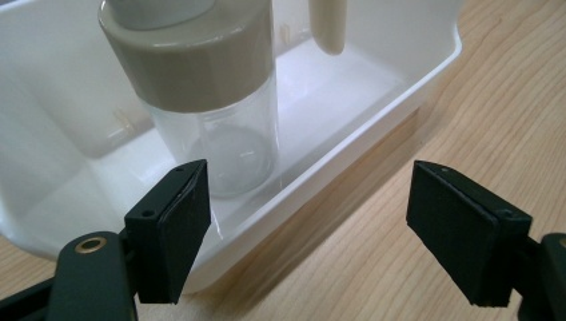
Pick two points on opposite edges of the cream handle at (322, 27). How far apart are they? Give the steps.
Physical size ≈ 1.7 cm
Endpoints: (310, 27), (345, 27)
Size in the image = 345 − 310 = 35 px
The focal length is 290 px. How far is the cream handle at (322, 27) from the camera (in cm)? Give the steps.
Distance from the camera = focal length × physical size ÷ size in the image = 290 × 1.7 ÷ 35 = 14.1 cm
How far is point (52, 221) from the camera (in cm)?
9.6
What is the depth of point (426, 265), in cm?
15.3
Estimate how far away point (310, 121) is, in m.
0.207
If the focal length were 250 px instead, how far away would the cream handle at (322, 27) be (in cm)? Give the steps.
Distance from the camera = focal length × physical size ÷ size in the image = 250 × 1.7 ÷ 35 = 12.1 cm
